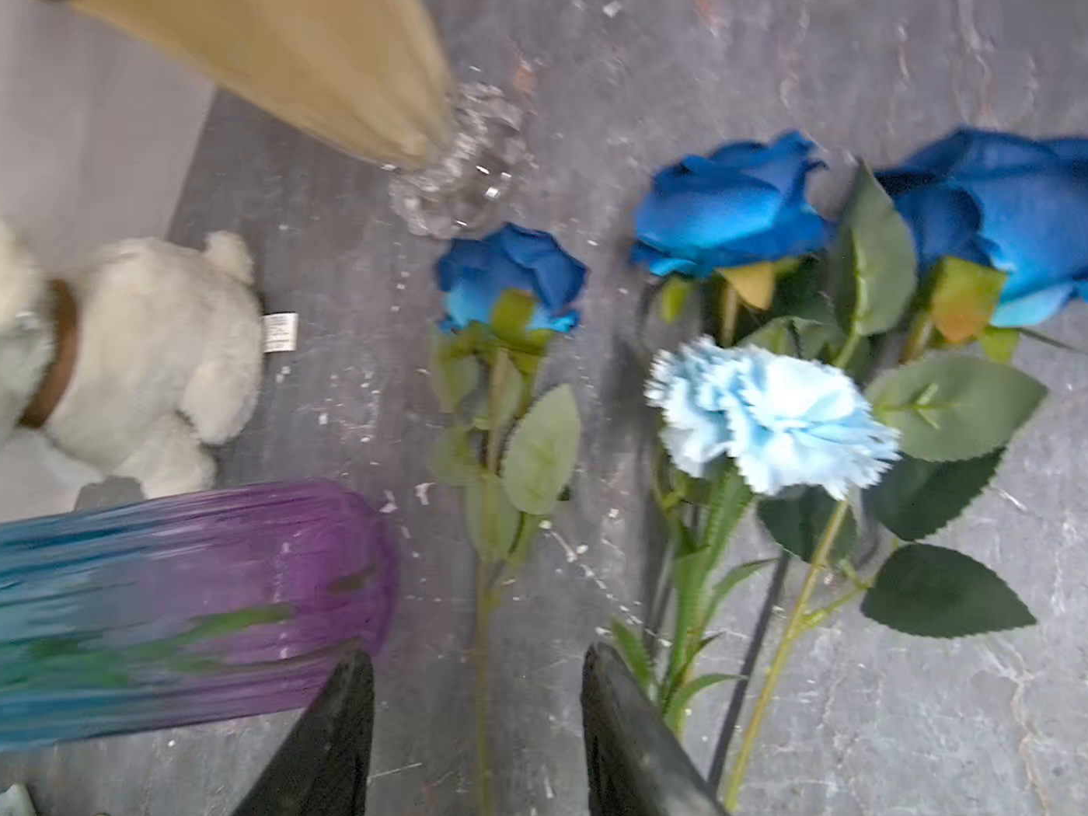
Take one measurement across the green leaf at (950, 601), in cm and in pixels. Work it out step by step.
Real size ≈ 2.5 cm
Opposite edges: (943, 637), (960, 554)
Size in the image = √((960 - 943)² + (637 - 554)²) = 85 px
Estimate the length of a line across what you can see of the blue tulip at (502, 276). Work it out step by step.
Real size ≈ 6.4 cm
Opposite edges: (437, 276), (586, 278)
Size in the image = √((586 - 437)² + (278 - 276)²) = 149 px
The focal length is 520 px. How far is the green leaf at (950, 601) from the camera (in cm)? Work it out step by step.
Distance from the camera = focal length × real size / size in the image = 520 × 2.5 / 85 = 15.3 cm
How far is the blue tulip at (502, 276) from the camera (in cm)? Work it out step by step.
Distance from the camera = focal length × real size / size in the image = 520 × 6.4 / 149 = 22.3 cm
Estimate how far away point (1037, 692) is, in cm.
16.0
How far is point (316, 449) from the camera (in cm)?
33.1
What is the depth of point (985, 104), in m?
0.194
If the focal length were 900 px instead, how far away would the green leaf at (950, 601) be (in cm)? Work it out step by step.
Distance from the camera = focal length × real size / size in the image = 900 × 2.5 / 85 = 26.5 cm
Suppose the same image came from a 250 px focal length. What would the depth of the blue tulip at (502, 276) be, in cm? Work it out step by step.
Distance from the camera = focal length × real size / size in the image = 250 × 6.4 / 149 = 10.7 cm
